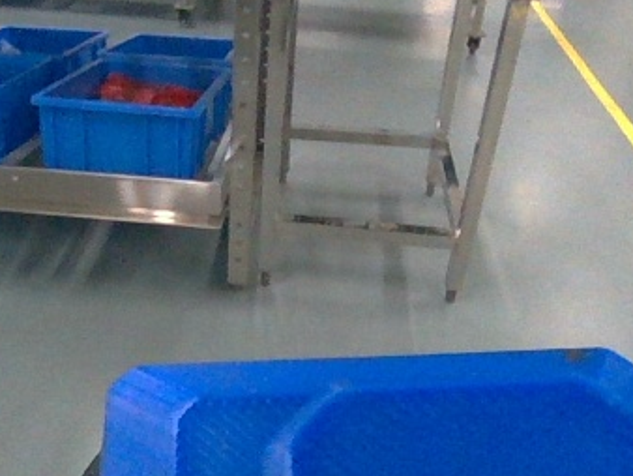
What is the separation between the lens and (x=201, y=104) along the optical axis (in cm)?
158.3

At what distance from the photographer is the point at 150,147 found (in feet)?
5.117

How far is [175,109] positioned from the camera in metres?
1.519

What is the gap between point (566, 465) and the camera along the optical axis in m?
0.063

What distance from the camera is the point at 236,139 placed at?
64.89 inches

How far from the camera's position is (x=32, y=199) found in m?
1.588

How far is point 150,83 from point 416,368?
6.462 ft

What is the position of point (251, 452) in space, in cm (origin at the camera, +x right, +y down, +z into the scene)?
(-0.6, 1.9, 6.6)

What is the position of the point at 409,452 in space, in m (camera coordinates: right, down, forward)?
(0.007, 0.017, 0.061)

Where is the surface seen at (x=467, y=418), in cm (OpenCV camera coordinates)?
(1.2, 1.5, 6.3)

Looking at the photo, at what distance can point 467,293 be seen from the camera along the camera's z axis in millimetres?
1953

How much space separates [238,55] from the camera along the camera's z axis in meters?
1.537

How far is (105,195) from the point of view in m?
1.584
